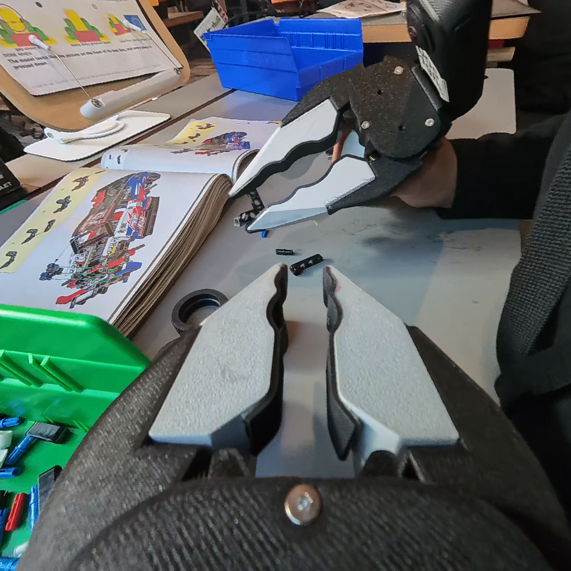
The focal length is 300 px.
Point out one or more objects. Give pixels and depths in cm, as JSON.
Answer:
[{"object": "open instruction booklet", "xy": [105, 233], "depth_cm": 29.2}, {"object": "short black beam", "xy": [306, 264], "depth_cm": 26.2}]

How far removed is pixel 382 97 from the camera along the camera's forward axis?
20.9cm

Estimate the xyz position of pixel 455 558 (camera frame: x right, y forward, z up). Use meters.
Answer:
(0.025, 0.041, -0.040)

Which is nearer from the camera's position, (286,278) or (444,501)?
(444,501)

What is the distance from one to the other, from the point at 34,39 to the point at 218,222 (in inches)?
14.13

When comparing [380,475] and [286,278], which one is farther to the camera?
[286,278]

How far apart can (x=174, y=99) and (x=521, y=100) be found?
115.2 centimetres

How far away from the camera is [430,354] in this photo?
0.266 feet

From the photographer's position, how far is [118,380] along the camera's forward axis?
132 millimetres

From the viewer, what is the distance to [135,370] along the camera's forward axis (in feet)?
0.402

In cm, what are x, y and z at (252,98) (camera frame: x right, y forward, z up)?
(-6.8, 66.9, 40.3)

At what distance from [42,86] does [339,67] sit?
0.513 meters

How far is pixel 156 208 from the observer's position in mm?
306

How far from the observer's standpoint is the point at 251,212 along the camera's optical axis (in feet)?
0.770

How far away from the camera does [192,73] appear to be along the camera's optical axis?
375.1 cm

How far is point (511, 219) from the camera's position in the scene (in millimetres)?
277

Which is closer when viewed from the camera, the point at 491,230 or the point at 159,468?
the point at 159,468

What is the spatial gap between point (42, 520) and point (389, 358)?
0.258 ft
